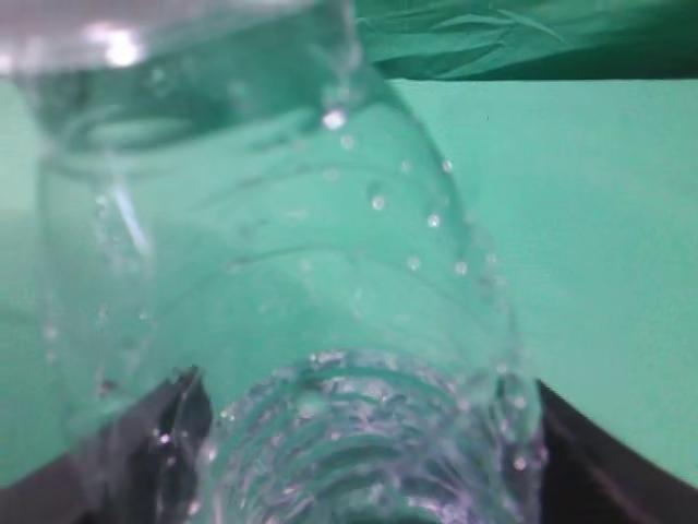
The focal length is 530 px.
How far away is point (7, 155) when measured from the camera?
1.525 feet

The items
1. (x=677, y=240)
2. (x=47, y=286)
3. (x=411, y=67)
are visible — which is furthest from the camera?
(x=411, y=67)

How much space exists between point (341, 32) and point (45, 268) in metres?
0.31

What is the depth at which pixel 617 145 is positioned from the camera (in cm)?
31.8

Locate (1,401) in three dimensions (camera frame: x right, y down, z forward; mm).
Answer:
(-152, 69, 235)

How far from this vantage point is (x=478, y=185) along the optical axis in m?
0.31

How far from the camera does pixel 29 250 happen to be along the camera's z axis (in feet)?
1.10

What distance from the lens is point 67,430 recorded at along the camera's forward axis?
9.02 inches

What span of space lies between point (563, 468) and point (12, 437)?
0.22 meters

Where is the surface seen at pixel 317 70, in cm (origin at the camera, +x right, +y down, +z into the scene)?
(-2.9, -14.8, 46.0)

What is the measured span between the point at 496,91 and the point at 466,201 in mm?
152

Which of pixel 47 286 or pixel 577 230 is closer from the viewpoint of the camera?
pixel 577 230

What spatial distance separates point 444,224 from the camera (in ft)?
0.97

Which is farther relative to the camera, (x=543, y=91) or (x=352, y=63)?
(x=352, y=63)

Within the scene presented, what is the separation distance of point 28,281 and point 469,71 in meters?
0.36

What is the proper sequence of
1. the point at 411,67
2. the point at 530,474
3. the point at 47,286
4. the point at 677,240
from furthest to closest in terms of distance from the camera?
the point at 411,67 > the point at 47,286 > the point at 677,240 > the point at 530,474

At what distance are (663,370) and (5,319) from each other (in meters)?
0.30

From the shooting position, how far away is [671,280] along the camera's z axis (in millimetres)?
226

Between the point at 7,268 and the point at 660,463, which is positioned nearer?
the point at 660,463

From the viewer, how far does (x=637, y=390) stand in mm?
188

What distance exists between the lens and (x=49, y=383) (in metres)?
0.25

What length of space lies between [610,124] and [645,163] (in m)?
0.05

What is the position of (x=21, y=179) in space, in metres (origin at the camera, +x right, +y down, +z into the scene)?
(-0.257, -0.049, 0.421)
